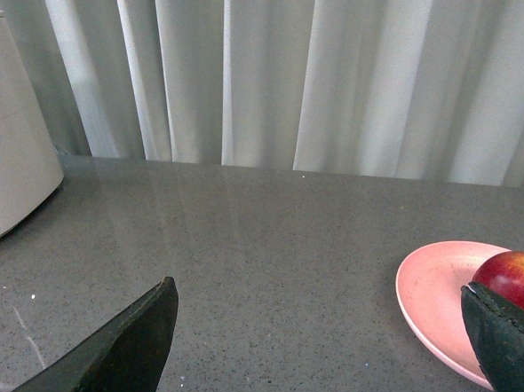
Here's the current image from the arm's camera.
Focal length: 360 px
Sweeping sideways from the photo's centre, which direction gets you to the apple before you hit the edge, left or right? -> Right.
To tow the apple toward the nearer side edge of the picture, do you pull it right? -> Yes.
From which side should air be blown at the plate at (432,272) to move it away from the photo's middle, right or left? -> Left.
